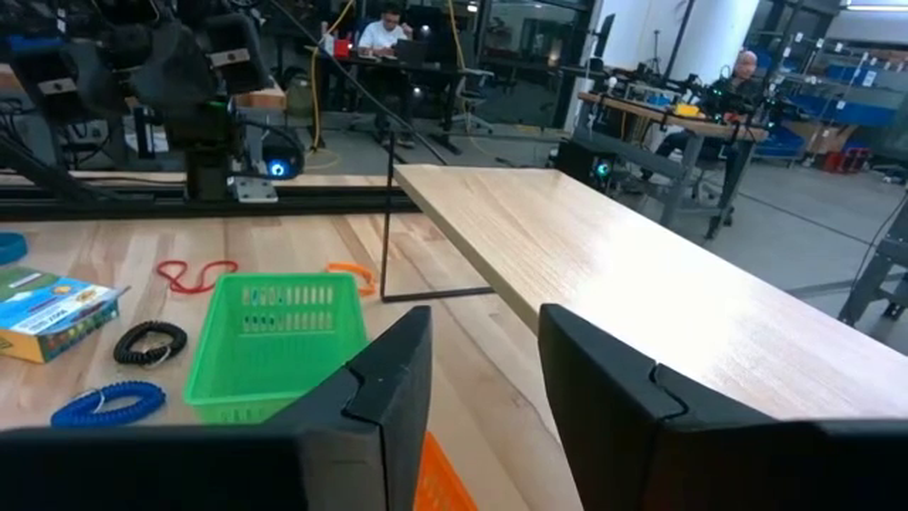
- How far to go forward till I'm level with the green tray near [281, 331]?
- Around 27 cm.
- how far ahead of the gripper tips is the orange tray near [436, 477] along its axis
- Around 10 cm.
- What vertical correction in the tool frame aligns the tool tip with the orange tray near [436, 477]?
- Down 15 cm.
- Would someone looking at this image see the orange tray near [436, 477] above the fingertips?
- No.
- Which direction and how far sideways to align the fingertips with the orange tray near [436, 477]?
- Left 2 cm.
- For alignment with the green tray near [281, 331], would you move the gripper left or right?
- Left.
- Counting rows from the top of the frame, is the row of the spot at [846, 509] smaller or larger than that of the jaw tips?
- Larger.
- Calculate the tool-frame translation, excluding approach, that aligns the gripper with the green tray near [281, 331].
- Left 16 cm / down 16 cm.
